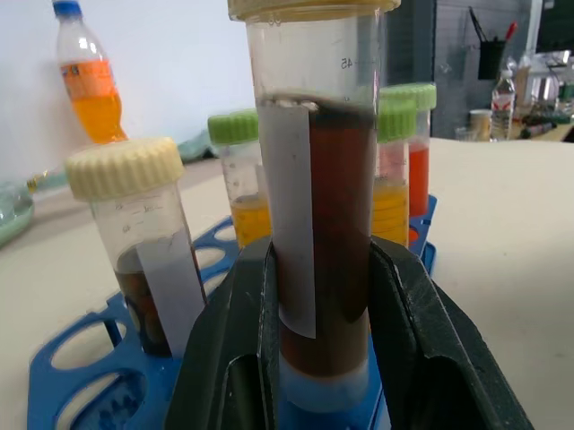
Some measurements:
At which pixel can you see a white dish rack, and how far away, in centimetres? There isn't a white dish rack in this view.
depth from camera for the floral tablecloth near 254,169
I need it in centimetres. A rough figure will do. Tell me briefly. I can't find the floral tablecloth in this picture.
